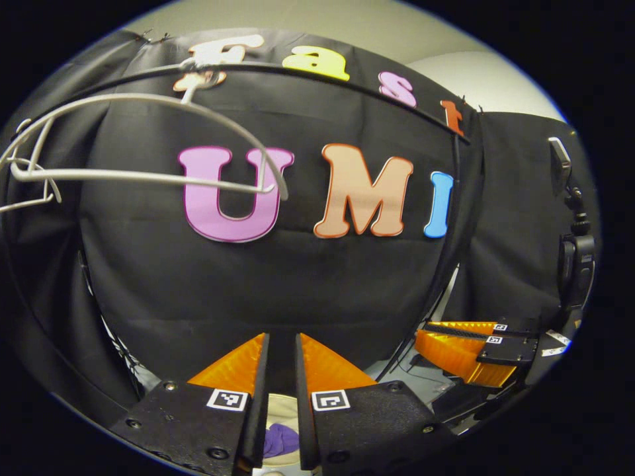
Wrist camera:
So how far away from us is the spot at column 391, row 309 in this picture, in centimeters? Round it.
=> 78 centimeters
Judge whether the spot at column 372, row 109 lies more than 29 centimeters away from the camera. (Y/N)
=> Y
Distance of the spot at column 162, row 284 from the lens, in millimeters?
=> 496 millimeters
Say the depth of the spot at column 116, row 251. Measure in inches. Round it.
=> 16 inches
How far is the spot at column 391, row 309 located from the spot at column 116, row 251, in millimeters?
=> 1005 millimeters
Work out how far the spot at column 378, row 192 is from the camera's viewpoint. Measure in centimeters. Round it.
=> 61 centimeters
